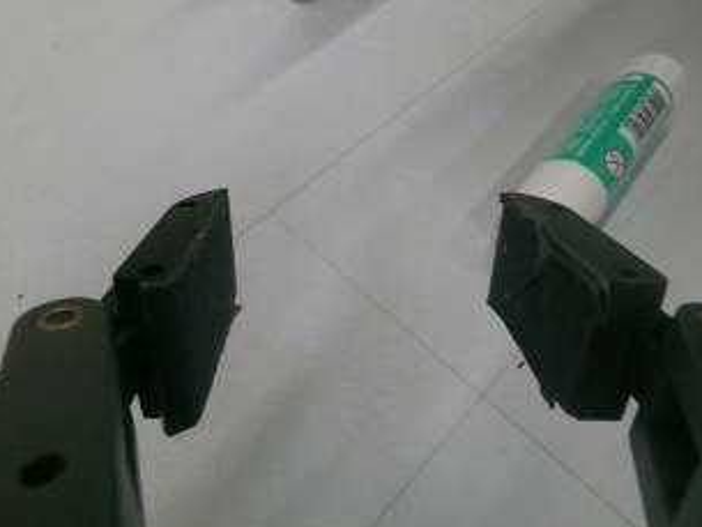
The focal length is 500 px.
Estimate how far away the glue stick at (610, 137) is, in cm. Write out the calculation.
Physical span ≈ 2.2 cm
Edges: (584, 115), (635, 159)
Span in pixels = sqrt((635 - 584)^2 + (159 - 115)^2) = 67 px
Depth = focal length * physical span / span in pixels = 500 * 2.2 / 67 = 16.4 cm
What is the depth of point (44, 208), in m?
0.172
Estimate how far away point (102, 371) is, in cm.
6.6
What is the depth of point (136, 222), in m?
0.171
